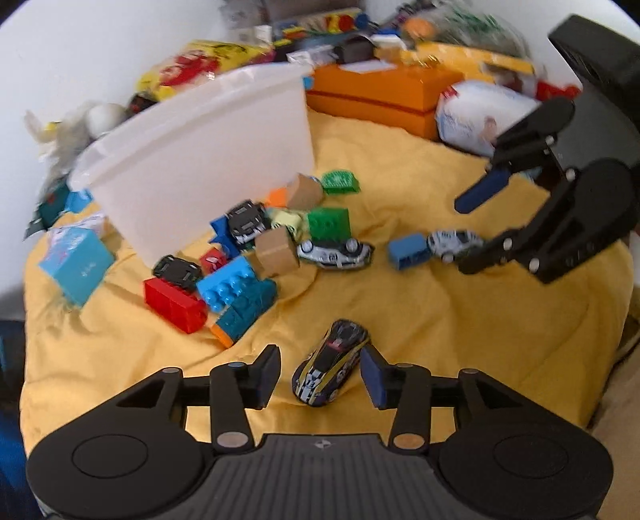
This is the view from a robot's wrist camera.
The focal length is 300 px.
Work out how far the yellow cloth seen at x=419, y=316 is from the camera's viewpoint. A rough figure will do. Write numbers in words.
twenty centimetres

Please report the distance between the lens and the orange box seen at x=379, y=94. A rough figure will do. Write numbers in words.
thirty-eight centimetres

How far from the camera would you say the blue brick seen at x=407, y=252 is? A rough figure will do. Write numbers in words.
twenty-three centimetres

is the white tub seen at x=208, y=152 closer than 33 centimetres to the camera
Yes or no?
yes

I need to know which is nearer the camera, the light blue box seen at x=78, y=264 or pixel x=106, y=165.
pixel x=106, y=165

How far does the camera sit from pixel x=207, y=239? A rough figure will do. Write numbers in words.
thirty-one centimetres

